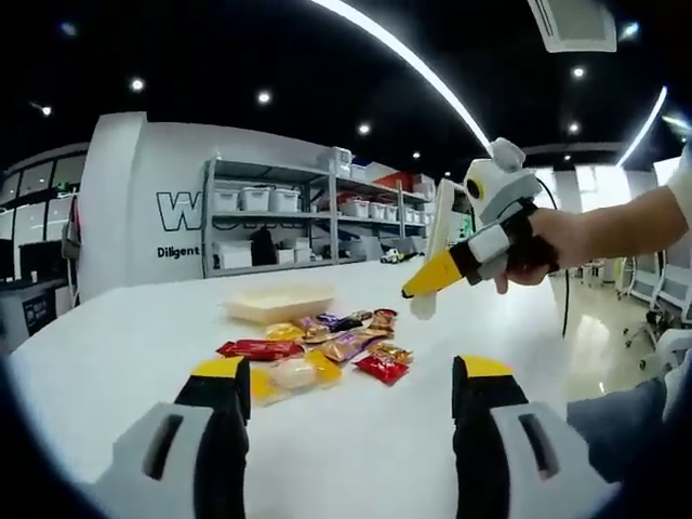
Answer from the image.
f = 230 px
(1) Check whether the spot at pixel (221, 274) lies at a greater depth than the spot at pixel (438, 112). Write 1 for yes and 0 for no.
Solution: 0
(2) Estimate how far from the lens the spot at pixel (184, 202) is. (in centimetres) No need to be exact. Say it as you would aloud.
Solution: Two hundred six centimetres.
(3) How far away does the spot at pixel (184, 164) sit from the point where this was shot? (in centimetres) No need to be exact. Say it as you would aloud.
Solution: Two hundred one centimetres.
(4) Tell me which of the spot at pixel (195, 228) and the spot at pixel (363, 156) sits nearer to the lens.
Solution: The spot at pixel (195, 228).
